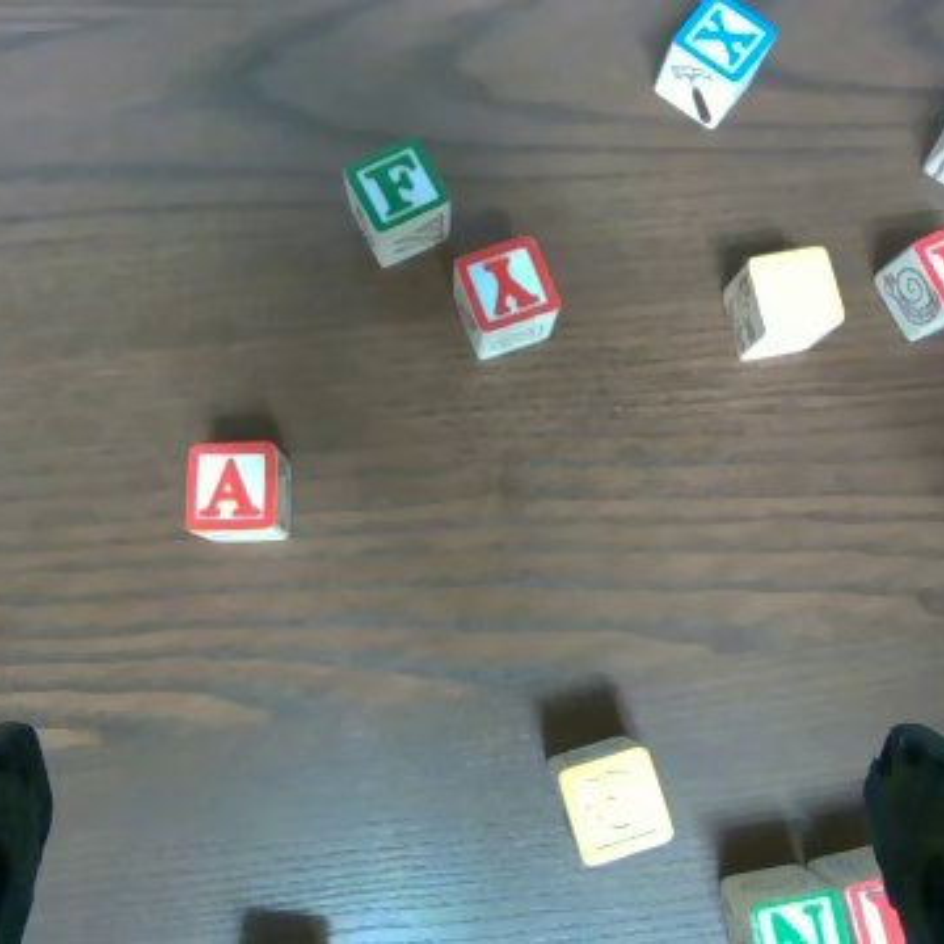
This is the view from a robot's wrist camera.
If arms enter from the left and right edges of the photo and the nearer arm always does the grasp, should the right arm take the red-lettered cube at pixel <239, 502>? no
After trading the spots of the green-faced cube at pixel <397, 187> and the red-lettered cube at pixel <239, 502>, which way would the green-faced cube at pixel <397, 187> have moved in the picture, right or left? left
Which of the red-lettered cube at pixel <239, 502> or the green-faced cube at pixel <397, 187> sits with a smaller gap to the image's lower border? the red-lettered cube
